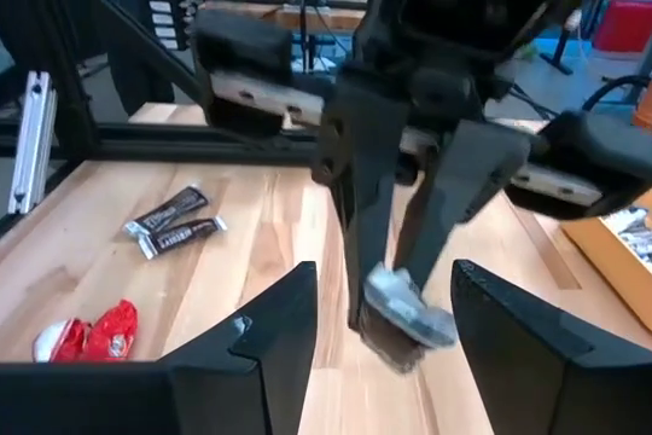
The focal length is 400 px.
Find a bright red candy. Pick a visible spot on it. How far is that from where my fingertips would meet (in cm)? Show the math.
Where the fingertips would meet: pixel (397, 282), depth ≈ 10.9 cm
Bright red candy: pixel (114, 330), depth ≈ 27.1 cm
Ahead = object depth - fingertip depth = 27.1 - 10.9 = 16.2 cm
Right of the fingertips ≈ -18.1 cm
Down from the fingertips ≈ 6.2 cm
Straight-line distance = √(ahead² + right² + down²) = √(16.2² + (-18.1)² + 6.2²) = 25.1 cm
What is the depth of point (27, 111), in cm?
41.3
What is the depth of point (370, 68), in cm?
14.8
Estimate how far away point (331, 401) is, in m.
0.26
